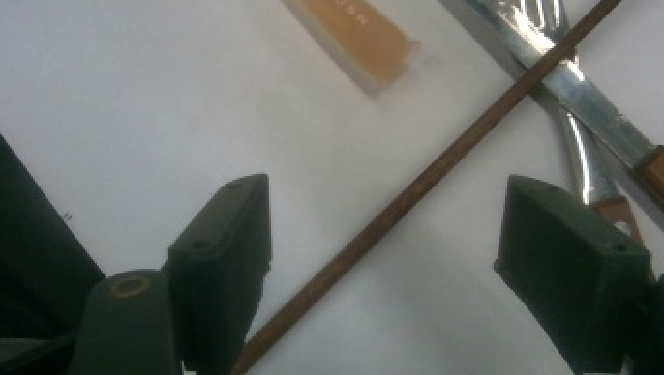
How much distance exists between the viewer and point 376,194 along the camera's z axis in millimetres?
147

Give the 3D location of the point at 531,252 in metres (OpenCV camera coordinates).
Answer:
(0.041, 0.013, 0.085)

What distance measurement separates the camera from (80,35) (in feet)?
0.532

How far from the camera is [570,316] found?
73 mm

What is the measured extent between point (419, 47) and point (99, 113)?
12.1cm

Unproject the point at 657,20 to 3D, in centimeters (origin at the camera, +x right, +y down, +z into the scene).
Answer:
(12.2, -6.3, 15.0)

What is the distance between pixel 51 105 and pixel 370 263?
131 millimetres

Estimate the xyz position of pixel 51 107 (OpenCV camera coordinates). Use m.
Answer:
(-0.104, -0.030, 0.159)

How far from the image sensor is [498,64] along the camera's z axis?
0.151m

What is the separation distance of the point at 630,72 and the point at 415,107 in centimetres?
8.0

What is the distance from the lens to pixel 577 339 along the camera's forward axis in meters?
0.071

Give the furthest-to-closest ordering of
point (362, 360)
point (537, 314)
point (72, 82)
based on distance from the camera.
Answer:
1. point (72, 82)
2. point (362, 360)
3. point (537, 314)

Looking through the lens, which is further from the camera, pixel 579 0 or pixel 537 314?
pixel 579 0

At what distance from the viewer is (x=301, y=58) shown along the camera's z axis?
15.5 cm

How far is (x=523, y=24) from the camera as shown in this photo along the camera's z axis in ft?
0.494

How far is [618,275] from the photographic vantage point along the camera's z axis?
0.064 m

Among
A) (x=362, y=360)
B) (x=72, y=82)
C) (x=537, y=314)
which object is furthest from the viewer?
(x=72, y=82)

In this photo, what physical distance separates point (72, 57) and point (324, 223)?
4.53 inches

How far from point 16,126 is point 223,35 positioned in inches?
3.28

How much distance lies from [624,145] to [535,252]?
0.277ft

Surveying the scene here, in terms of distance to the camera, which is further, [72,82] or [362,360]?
[72,82]

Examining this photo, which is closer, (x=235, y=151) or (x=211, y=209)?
(x=211, y=209)

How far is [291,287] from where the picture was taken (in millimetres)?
144
